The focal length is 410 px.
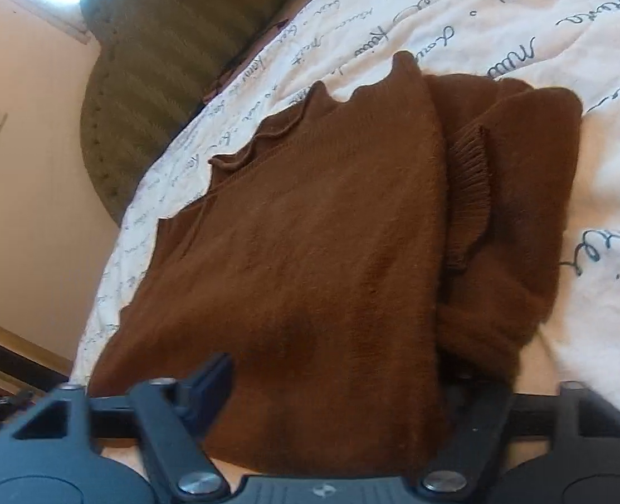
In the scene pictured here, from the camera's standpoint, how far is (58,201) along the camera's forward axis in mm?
978

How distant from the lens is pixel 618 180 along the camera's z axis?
108 millimetres

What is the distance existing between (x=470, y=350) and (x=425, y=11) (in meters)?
0.256

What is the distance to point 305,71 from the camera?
0.369 metres

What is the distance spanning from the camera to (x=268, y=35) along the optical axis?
951 millimetres

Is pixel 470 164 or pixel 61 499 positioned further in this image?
pixel 470 164

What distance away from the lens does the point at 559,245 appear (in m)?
0.106

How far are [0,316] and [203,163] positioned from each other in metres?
0.926

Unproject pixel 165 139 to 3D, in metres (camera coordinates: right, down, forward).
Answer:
(-0.376, -0.293, 1.015)

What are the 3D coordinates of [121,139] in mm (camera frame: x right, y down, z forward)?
(-490, -293, 976)

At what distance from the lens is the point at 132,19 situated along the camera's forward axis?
2.900 ft

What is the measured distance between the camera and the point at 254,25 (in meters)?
1.005

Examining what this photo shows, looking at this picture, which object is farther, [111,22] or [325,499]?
[111,22]

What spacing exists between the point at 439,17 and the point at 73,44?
103.9 cm

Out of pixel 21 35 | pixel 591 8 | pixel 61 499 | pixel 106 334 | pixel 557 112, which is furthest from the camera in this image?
pixel 21 35

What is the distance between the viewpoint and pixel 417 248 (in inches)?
4.74

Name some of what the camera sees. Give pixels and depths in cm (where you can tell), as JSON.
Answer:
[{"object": "sweater", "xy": [308, 245]}, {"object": "ribbed cuff", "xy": [471, 168], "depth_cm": 12.4}]

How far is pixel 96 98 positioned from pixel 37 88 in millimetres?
188
